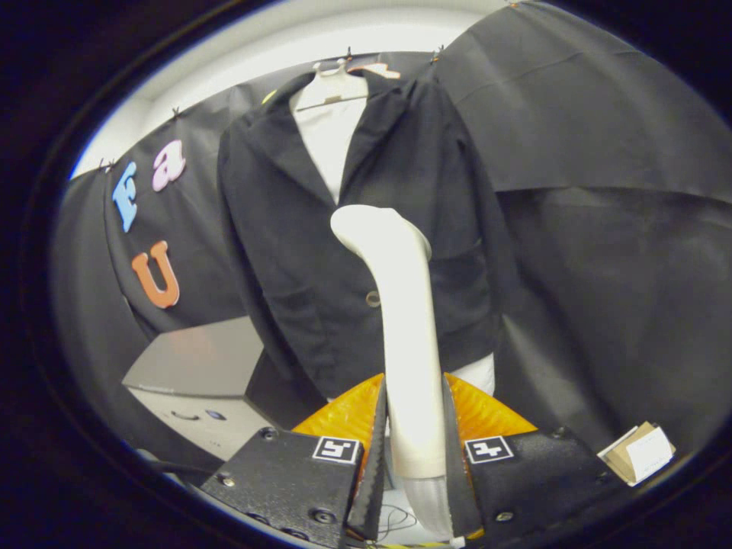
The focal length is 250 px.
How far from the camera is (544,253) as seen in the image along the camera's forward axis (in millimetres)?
516

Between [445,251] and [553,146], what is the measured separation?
0.412 meters

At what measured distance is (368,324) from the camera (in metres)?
0.362

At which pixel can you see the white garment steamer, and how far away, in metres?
(403, 321), 0.127 metres

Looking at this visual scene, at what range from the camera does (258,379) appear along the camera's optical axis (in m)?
0.353

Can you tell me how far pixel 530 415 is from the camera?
772mm

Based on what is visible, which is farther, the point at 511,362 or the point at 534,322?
the point at 511,362

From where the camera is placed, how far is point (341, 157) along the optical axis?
1.044ft

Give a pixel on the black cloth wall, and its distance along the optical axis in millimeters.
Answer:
(611, 229), 295 millimeters

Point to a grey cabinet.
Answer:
(191, 366)

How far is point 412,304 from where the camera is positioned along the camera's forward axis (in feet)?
0.428

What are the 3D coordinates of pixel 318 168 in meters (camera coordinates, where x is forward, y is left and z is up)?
(0.319, 0.076, 0.173)

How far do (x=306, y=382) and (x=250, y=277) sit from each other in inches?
10.68

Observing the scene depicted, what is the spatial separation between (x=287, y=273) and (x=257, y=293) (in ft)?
0.303

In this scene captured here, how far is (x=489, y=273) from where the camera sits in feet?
1.212

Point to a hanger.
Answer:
[341, 76]

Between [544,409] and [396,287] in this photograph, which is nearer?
[396,287]

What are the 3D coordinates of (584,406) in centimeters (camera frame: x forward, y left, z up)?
(47.5, -74.1, -55.9)

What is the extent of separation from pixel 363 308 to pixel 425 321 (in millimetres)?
235

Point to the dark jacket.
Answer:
[290, 252]

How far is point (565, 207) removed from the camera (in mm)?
399

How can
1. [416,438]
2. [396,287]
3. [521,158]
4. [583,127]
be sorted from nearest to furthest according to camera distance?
[416,438]
[396,287]
[583,127]
[521,158]
